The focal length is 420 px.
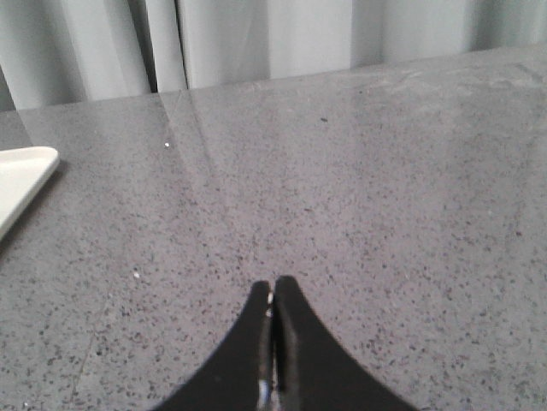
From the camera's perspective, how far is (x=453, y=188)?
0.298 metres

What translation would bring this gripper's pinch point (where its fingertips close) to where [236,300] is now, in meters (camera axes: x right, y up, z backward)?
(-0.021, -0.023, -0.106)

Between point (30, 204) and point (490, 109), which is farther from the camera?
point (490, 109)

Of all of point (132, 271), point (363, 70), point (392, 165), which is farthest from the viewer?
point (363, 70)

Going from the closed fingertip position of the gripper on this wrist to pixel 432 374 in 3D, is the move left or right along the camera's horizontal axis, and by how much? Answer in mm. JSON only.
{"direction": "right", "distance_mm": 63}

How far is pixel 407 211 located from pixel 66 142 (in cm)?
36.7

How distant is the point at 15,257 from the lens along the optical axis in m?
0.278

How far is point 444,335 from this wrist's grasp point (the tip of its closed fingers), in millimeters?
110

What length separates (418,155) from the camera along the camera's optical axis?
349 mm

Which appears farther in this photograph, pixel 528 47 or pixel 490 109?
pixel 528 47

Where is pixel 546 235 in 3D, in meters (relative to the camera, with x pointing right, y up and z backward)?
(0.158, -0.023, -0.243)

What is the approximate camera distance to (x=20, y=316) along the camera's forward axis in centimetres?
22.8

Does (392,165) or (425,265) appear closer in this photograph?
(425,265)

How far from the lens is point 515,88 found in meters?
0.465

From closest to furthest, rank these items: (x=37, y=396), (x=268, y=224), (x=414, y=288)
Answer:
(x=37, y=396) < (x=414, y=288) < (x=268, y=224)

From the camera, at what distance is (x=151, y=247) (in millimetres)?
272

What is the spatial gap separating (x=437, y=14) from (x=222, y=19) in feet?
1.020

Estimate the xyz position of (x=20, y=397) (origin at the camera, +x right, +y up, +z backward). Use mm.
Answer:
(-109, -88, -184)

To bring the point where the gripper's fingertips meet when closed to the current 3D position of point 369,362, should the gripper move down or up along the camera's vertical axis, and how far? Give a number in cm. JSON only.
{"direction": "down", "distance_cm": 4.0}

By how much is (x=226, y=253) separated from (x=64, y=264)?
4.03 inches

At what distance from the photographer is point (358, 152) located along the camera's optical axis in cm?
36.4

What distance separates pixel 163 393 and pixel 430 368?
11.2 centimetres

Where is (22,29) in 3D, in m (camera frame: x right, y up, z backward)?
(-0.327, 0.218, -0.558)

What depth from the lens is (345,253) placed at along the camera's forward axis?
0.247 meters

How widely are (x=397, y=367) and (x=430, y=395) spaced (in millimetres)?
16

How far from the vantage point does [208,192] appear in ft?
1.082

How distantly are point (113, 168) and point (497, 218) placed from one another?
31.3 centimetres
